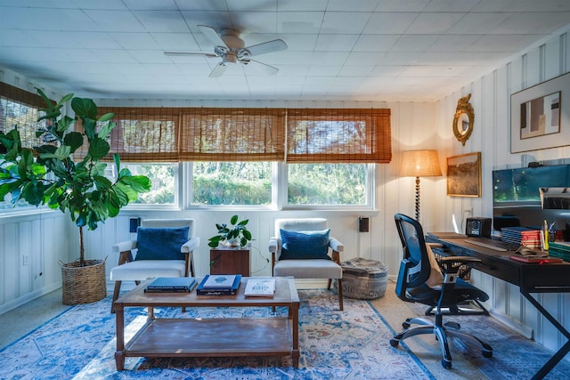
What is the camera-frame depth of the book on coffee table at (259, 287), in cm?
223.0
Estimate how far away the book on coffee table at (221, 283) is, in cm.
216.4
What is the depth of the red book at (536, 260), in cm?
184.0
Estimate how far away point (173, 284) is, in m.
2.21
